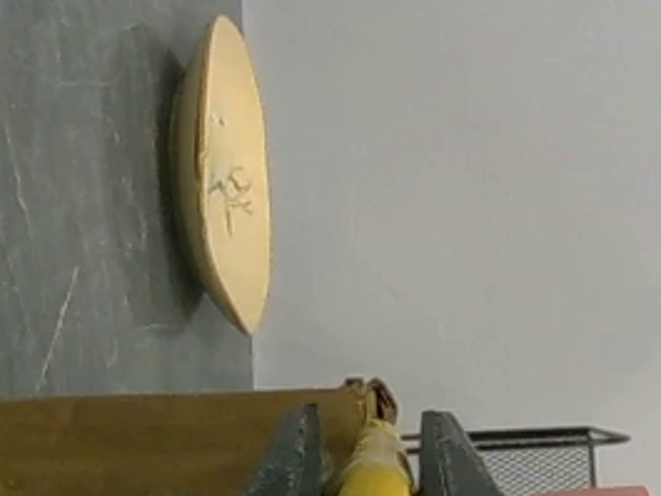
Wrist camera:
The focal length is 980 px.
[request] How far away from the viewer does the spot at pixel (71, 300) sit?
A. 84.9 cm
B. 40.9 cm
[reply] B. 40.9 cm
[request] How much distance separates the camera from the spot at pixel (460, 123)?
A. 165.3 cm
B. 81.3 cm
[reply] B. 81.3 cm
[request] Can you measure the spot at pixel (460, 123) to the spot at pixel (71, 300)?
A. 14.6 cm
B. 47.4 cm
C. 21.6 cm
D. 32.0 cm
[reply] B. 47.4 cm
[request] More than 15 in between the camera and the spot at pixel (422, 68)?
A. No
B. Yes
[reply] B. Yes
